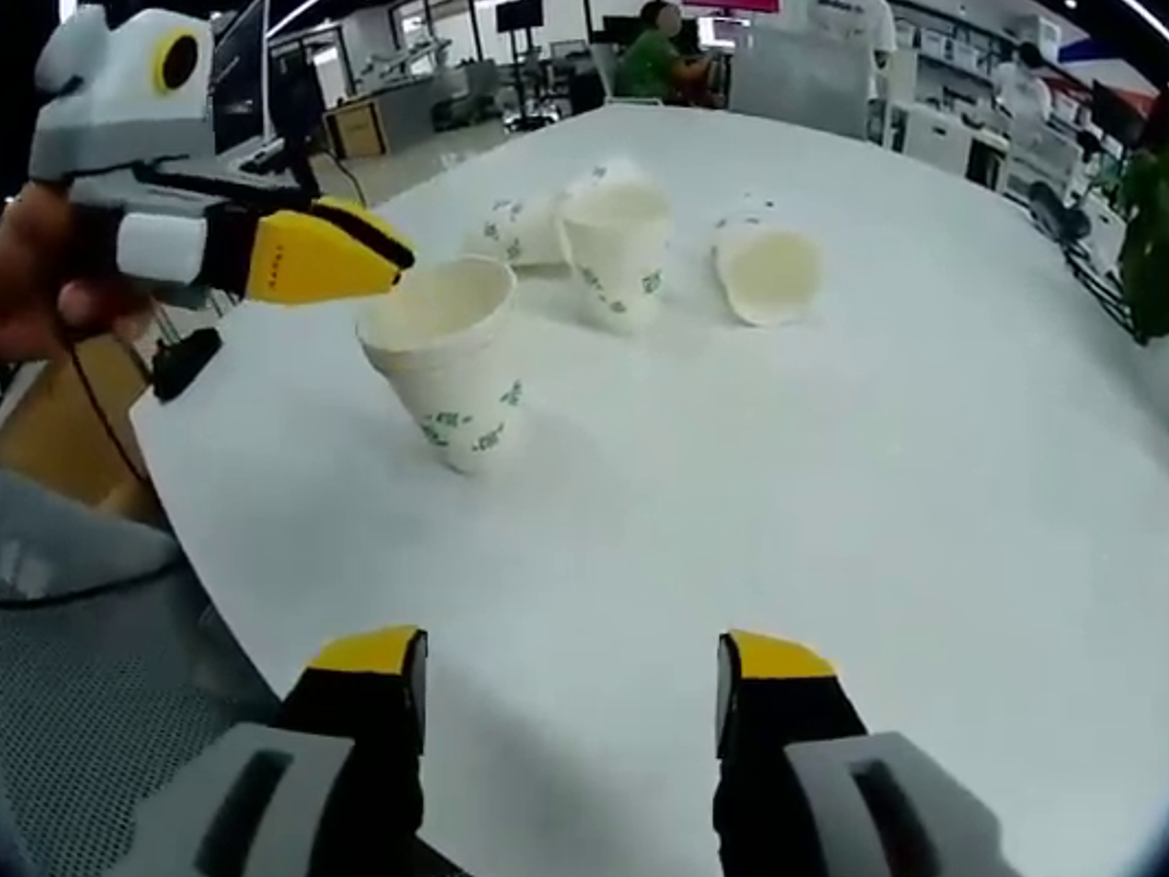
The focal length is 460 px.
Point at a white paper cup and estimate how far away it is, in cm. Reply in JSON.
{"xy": [450, 382], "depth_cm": 19.0}
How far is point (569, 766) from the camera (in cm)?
13.8
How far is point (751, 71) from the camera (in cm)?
107.0
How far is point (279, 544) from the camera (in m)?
0.219
